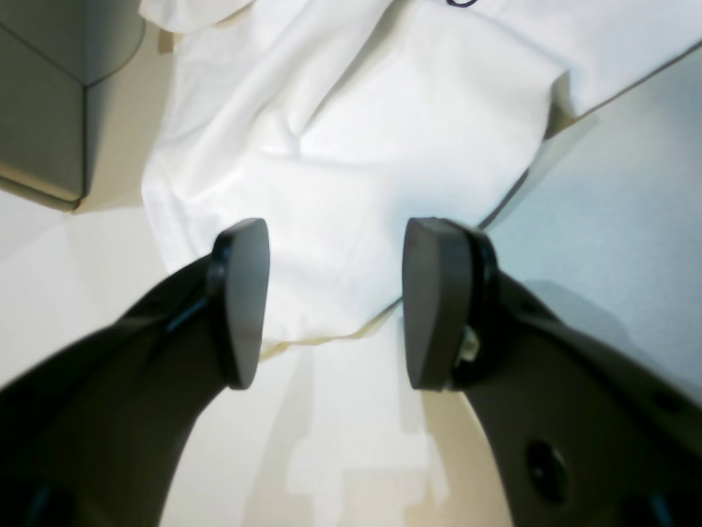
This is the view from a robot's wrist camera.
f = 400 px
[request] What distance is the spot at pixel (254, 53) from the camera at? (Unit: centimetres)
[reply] 25.7 cm
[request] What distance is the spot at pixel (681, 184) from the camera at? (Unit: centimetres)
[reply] 14.6 cm
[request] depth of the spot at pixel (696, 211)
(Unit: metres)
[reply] 0.142 m
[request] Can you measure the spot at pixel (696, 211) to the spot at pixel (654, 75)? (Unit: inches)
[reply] 2.4 in
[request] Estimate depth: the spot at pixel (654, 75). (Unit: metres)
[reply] 0.160 m
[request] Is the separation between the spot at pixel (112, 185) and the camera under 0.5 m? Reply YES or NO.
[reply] YES
